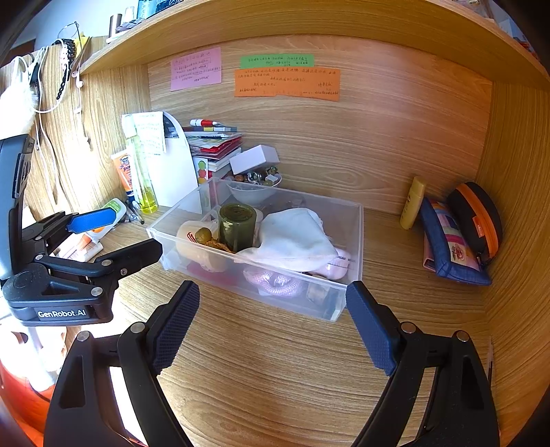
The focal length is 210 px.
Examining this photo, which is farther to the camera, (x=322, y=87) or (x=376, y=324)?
(x=322, y=87)

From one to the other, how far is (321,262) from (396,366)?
12.2 cm

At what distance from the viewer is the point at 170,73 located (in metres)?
0.369

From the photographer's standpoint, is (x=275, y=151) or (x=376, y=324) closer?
(x=376, y=324)

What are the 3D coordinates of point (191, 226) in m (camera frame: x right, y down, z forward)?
(-0.106, -0.003, 0.269)

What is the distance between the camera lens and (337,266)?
230 millimetres

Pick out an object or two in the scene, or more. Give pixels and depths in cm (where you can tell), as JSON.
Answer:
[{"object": "white cloth", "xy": [292, 241], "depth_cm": 18.9}, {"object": "yellow tube", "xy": [413, 203], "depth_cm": 32.6}, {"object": "clear plastic bin", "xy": [354, 241]}, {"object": "trinket bowl", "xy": [254, 182]}, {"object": "dark green jar", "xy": [238, 225], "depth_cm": 21.3}]

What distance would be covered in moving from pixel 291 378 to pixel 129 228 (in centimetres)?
39.9

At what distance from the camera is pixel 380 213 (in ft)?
1.333

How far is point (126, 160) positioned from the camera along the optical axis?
1.297 ft

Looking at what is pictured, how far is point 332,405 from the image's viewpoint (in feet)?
0.475

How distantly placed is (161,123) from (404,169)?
0.435 m

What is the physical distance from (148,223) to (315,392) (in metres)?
0.409

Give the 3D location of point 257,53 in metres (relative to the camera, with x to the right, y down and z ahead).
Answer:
(-0.026, -0.334, 0.304)

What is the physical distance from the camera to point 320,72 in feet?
0.978

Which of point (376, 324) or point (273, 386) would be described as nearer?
point (376, 324)

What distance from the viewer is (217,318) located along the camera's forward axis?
23.0cm

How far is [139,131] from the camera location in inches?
12.56
